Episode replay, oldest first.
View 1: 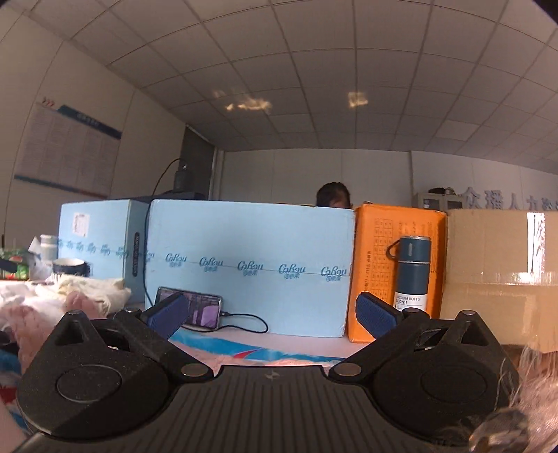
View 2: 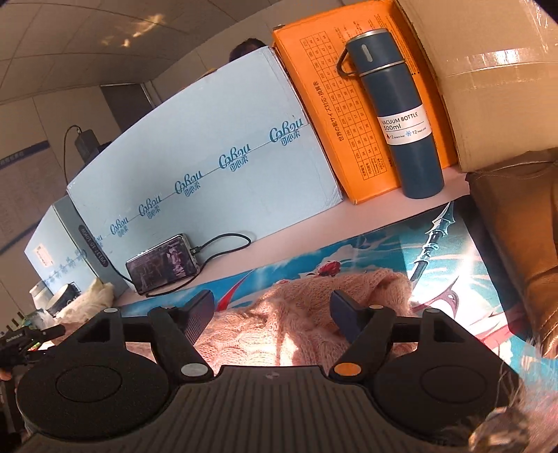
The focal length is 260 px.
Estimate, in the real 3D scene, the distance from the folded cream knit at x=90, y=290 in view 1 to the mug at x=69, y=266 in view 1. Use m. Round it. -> 0.19 m.
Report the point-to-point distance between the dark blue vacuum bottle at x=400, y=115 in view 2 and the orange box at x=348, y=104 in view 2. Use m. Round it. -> 0.09 m.
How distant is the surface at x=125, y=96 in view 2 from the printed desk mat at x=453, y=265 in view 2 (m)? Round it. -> 4.36 m.
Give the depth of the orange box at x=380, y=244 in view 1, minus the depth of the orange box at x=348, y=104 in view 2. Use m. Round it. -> 0.18 m.
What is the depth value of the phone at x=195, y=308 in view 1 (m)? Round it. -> 0.54 m.
